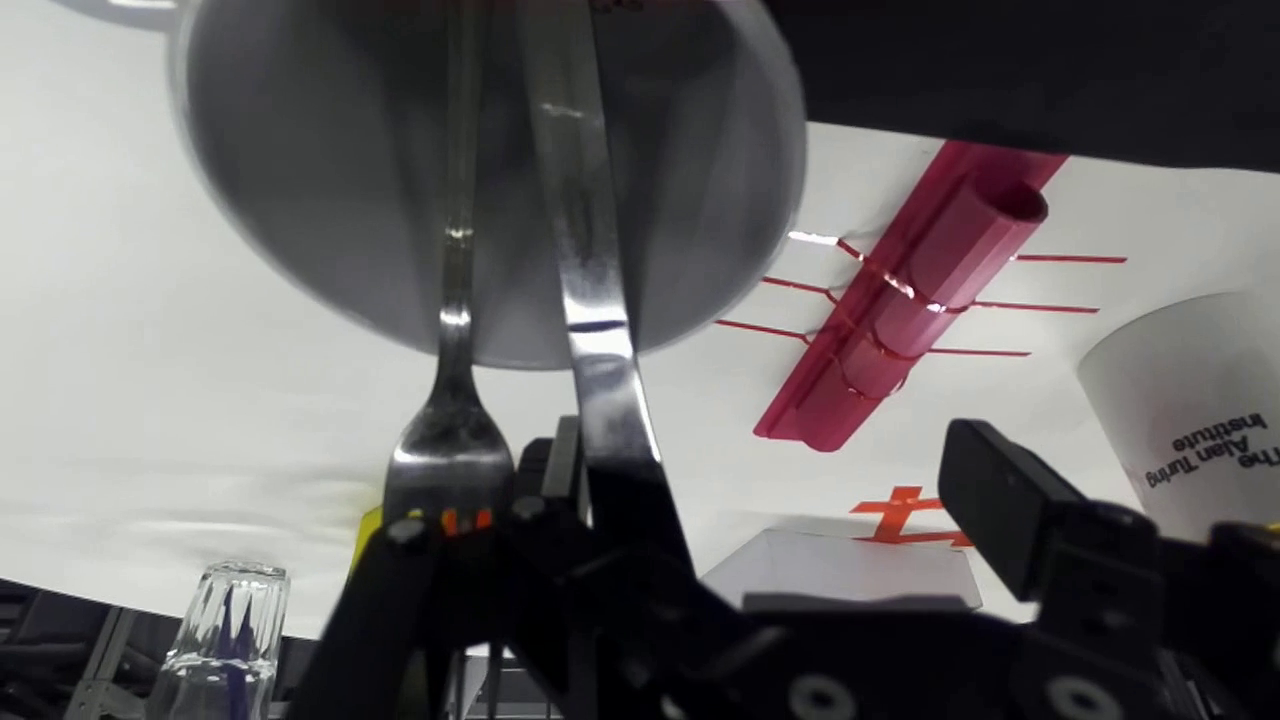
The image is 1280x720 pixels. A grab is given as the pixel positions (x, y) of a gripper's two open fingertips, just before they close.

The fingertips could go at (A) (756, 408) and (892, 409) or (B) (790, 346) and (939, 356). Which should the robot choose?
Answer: B

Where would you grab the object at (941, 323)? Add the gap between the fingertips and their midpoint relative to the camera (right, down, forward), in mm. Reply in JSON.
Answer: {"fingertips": [[798, 334], [954, 336]], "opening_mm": 67, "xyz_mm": [104, -10, 287]}

